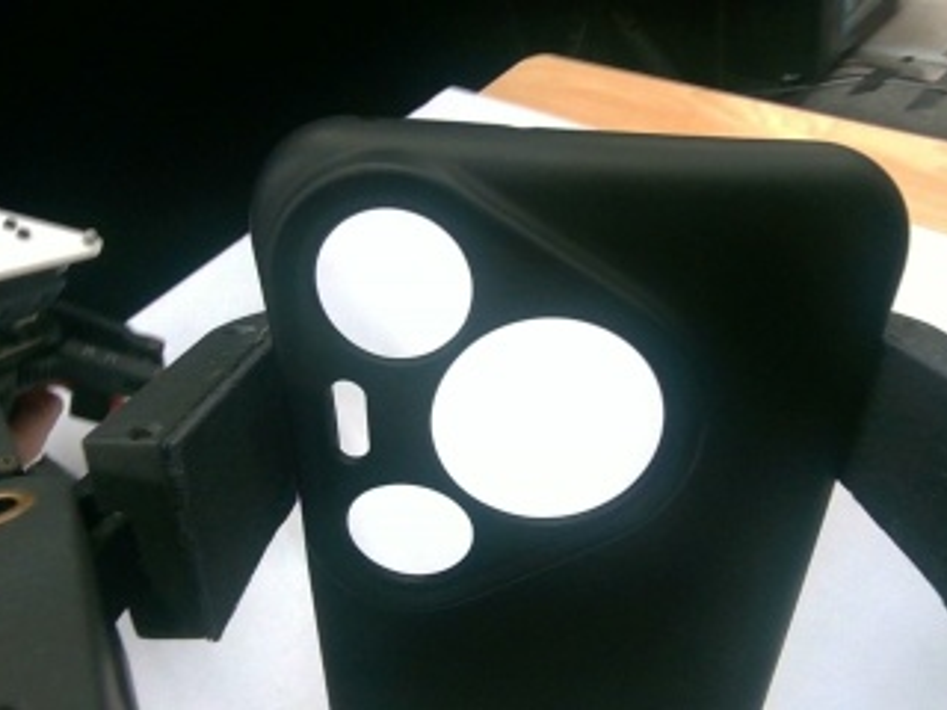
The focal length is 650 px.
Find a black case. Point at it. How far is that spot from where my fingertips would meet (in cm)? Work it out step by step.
Where the fingertips would meet: at (567, 392), depth ≈ 11.2 cm
Black case: at (708, 244), depth ≈ 7.6 cm
Ahead = object depth − fingertip depth = 7.6 − 11.2 = -3.6 cm
Right of the fingertips ≈ 1.4 cm
Down from the fingertips ≈ -2.0 cm
Straight-line distance = √(ahead² + right² + down²) = √((-3.6)² + 1.4² + (-2.0)²) = 4.3 cm
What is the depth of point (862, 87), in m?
1.52
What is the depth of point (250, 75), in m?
1.11
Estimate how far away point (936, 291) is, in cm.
32.0
